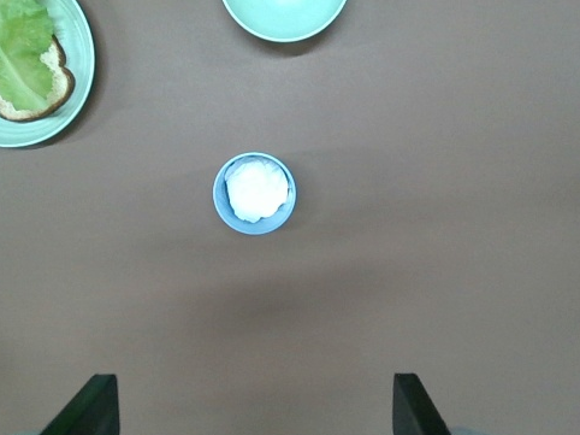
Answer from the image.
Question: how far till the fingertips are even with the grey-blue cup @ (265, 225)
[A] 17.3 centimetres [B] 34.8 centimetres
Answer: [B] 34.8 centimetres

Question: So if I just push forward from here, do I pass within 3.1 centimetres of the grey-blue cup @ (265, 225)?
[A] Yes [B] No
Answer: [A] Yes

